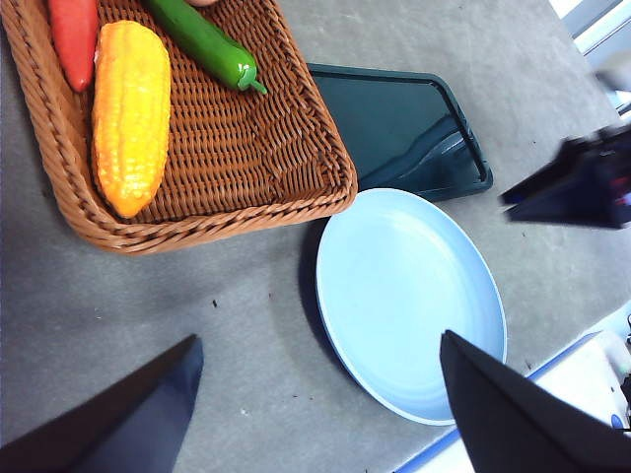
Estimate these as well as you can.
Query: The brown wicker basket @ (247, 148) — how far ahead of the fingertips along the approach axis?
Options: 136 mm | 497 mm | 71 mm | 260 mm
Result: 260 mm
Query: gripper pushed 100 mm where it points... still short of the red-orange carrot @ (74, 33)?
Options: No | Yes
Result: Yes
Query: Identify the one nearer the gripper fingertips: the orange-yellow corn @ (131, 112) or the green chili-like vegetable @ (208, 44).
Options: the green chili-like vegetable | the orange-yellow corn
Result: the orange-yellow corn
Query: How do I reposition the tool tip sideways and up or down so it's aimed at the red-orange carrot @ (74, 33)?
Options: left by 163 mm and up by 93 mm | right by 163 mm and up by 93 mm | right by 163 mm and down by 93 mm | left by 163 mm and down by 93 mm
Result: left by 163 mm and up by 93 mm
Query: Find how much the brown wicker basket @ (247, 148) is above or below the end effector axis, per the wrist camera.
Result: up by 11 mm
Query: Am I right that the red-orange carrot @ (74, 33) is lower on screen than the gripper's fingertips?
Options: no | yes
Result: no
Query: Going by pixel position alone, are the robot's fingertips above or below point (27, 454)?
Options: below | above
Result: above
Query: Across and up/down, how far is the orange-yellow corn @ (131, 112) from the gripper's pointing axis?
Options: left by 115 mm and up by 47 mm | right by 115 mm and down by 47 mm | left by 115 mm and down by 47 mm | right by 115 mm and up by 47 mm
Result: left by 115 mm and up by 47 mm
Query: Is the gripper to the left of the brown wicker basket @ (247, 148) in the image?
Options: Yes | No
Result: No
